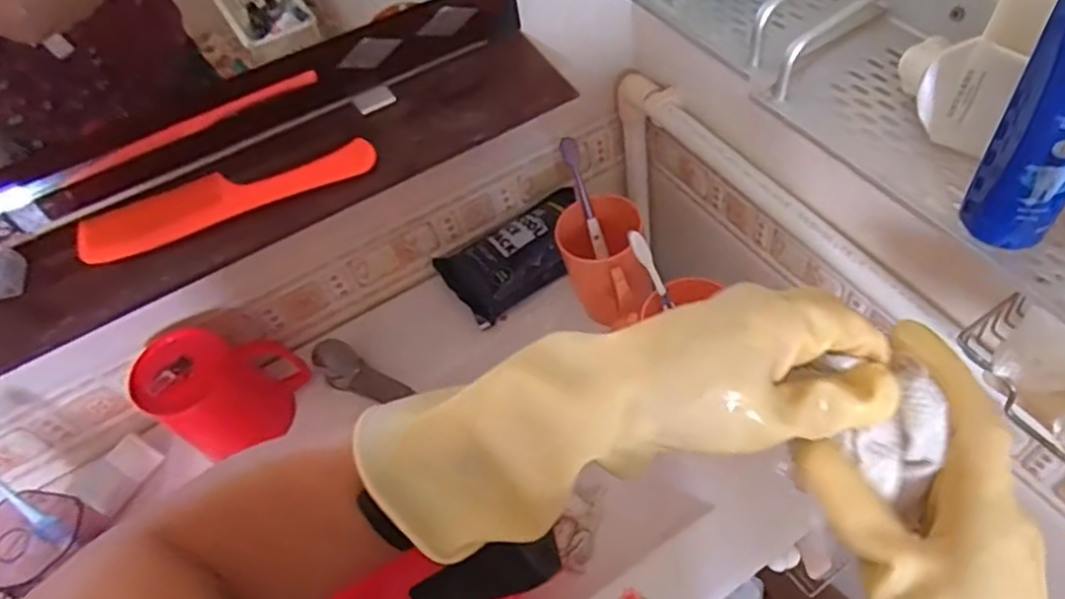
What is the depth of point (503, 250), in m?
0.700
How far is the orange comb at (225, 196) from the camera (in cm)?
49.7
